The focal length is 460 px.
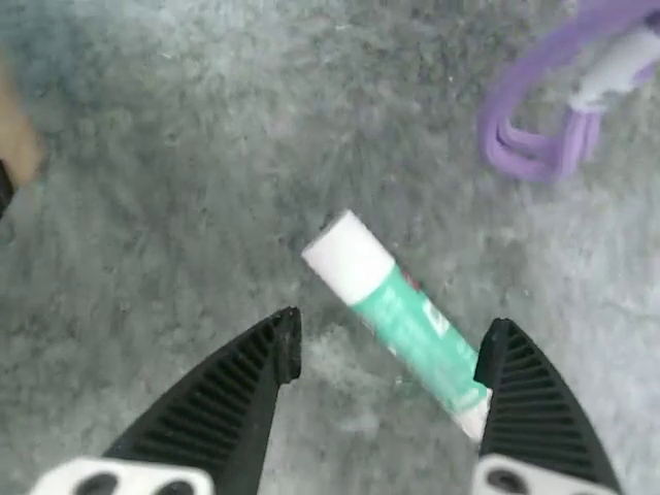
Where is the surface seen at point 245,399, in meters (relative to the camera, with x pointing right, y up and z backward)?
(-0.020, -0.031, -0.097)

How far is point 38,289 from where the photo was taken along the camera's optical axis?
14.0 centimetres

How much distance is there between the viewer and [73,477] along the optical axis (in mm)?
69

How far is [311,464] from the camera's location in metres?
0.152

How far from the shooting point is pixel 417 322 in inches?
5.32

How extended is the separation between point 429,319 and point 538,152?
7.2 cm

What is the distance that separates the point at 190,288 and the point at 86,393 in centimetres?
4.4

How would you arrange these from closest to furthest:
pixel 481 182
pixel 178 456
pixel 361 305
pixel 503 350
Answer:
pixel 178 456 → pixel 503 350 → pixel 361 305 → pixel 481 182

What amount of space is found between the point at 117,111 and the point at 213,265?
0.054 meters

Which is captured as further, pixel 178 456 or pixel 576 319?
pixel 576 319

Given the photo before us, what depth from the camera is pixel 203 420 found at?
8.9 centimetres

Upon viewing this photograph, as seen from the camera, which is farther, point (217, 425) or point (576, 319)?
point (576, 319)

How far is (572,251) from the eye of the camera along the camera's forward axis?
0.533ft

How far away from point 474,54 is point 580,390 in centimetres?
12.2

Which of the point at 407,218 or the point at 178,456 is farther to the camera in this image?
the point at 407,218

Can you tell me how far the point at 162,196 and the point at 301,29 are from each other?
0.068 metres

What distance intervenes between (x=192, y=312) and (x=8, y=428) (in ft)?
0.210

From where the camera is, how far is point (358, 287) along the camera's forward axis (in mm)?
134

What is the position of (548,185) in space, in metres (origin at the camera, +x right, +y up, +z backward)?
(0.071, 0.022, -0.160)

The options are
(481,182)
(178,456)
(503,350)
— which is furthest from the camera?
(481,182)

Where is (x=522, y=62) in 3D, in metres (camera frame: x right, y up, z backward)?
(0.062, 0.063, -0.158)

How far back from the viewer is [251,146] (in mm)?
146

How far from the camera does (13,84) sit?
13.6 cm
